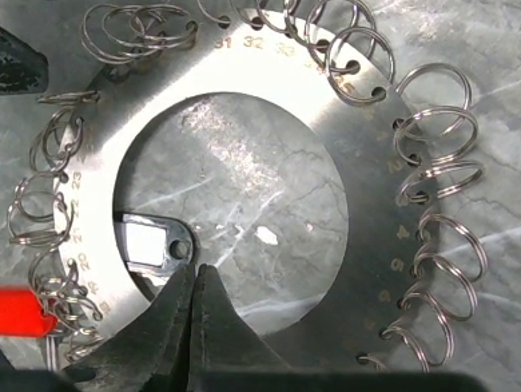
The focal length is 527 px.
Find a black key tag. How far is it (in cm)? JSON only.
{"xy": [151, 245], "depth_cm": 19.7}
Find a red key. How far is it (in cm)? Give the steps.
Position in the image: (11, 311)
Edges: (11, 335), (13, 286)
Span in pixels = √((13 - 11)² + (335 - 286)²) = 49 px
Physical span ≈ 2.1 cm
Depth = focal length × physical span / span in pixels = 527 × 2.1 / 49 = 22.6 cm
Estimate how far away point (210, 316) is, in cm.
10.3
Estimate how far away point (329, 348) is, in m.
0.178
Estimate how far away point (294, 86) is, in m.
0.170
